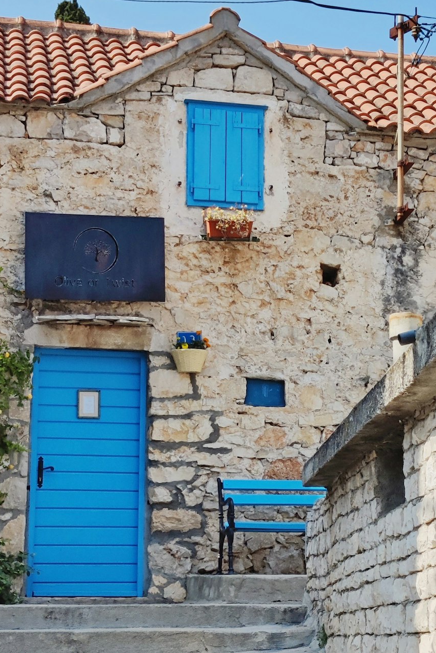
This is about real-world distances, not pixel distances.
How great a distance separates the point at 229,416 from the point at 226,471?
46 cm

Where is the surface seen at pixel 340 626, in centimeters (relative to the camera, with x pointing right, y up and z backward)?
(67, -164, -527)

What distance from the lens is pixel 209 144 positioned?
865 cm

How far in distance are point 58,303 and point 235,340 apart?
1549 mm

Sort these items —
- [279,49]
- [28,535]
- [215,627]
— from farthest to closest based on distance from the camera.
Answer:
[279,49] → [28,535] → [215,627]

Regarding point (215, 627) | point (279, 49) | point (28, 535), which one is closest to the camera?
point (215, 627)

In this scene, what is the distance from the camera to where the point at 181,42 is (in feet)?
28.4

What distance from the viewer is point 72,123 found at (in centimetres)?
846

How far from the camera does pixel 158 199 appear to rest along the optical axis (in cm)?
847

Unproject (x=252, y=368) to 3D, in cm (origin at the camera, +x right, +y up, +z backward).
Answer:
(30, -37, -837)

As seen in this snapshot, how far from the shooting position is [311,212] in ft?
28.6

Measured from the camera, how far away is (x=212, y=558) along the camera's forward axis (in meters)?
7.96

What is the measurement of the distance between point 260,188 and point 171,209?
0.83m

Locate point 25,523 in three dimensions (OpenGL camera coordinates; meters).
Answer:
(-1.55, -1.58, -7.80)

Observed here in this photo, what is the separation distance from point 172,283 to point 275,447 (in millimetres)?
1675

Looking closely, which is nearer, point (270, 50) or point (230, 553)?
point (230, 553)

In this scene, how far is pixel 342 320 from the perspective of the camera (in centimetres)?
862

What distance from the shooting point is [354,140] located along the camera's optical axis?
8.95 meters

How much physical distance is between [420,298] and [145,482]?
2986 millimetres

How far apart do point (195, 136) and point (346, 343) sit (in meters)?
2.29

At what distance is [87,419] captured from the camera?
8.19 metres

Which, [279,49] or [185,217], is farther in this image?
[279,49]

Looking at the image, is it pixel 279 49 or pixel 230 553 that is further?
pixel 279 49
